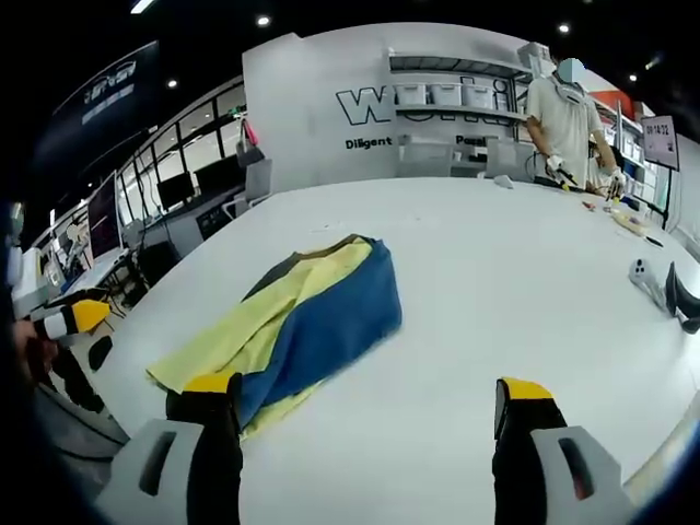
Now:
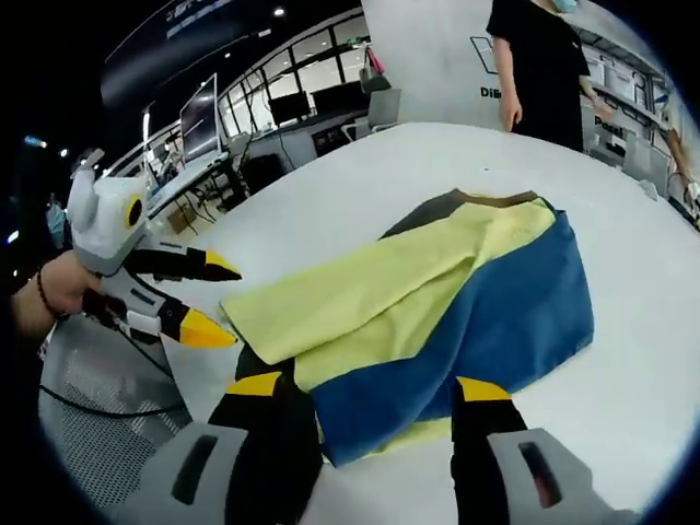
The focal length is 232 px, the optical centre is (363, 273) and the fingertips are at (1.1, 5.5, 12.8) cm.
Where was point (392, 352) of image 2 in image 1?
[249, 370]
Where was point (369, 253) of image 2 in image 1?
[233, 313]
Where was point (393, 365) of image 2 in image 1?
[249, 376]
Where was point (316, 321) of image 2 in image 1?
[206, 363]
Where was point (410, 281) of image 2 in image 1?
[255, 325]
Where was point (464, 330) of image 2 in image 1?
[288, 345]
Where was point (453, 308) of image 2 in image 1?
[281, 335]
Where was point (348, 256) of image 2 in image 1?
[220, 319]
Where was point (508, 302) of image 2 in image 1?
[323, 320]
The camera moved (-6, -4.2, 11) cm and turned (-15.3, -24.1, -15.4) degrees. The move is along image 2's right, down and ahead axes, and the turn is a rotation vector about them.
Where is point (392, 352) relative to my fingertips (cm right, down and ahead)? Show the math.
Match in image 1: (249, 370)
Lens distortion: too large to triangulate
Depth ≈ 16.5 cm
Right of the camera ≈ 2.2 cm
Down from the camera ≈ 5.9 cm
Offset = (right, down, depth) - fingertips = (2.2, 5.9, 16.5) - (1.1, 5.5, 12.8) = (1.1, 0.4, 3.7) cm
Would closing now pinch that exact spot? no
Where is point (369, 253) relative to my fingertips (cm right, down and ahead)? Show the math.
Match in image 1: (233, 313)
Lens distortion: too large to triangulate
Depth ≈ 24.6 cm
Right of the camera = (x - centre x) * depth / focal length = (369 - 363) * 24.6 / 232 = 0.6 cm
Down from the camera = (y - centre y) * depth / focal length = (253 - 273) * 24.6 / 232 = -2.1 cm
Offset = (right, down, depth) - fingertips = (0.6, -2.1, 24.6) - (1.1, 5.5, 12.8) = (-0.5, -7.6, 11.8) cm
Would closing now pinch that exact spot? no
